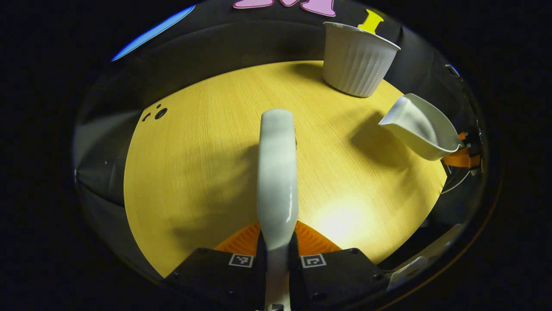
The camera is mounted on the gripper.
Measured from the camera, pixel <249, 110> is 24.2 centimetres away.
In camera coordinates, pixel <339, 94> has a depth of 27.5 centimetres.
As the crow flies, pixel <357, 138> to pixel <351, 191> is 11.3 centimetres.
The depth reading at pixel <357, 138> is 22.0 centimetres.
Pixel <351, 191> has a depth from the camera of 17.8 centimetres.
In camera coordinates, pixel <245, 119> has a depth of 23.3 centimetres.
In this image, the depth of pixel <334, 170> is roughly 19.3 centimetres.
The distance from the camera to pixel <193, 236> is 14.5 centimetres.
